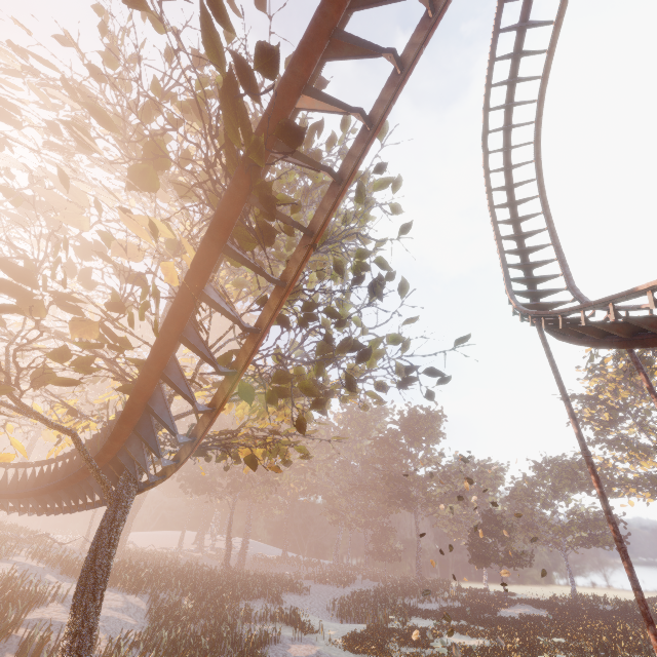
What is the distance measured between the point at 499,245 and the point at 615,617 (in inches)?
1536

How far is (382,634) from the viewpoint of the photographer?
2320cm

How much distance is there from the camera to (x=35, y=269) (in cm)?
531

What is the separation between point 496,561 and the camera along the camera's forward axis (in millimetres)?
38750

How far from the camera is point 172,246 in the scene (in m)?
8.32

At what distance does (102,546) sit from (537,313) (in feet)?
42.2

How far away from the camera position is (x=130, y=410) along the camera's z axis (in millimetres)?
6465

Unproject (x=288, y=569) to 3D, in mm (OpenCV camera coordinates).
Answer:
(-7482, 45572, 62188)

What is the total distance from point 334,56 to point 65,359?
22.4 ft

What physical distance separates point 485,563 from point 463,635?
16.0 metres

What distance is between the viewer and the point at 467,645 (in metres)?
20.6

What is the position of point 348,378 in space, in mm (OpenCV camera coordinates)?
(494, 1229, 8109)

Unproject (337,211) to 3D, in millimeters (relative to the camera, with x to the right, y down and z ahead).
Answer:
(307, -4098, 11555)

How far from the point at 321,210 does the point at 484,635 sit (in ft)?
105

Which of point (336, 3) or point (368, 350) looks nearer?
point (336, 3)

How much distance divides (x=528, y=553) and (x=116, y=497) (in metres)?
47.0

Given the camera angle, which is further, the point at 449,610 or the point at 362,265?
the point at 449,610

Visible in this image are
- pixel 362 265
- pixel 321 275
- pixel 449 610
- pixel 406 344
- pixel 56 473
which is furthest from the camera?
pixel 449 610

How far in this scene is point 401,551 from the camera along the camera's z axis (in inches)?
2165

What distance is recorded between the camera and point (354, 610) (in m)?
31.3

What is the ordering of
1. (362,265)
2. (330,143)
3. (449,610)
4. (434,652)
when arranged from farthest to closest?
(449,610)
(434,652)
(330,143)
(362,265)

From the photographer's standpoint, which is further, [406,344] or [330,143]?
[330,143]

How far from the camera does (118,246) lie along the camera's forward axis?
17.5 ft
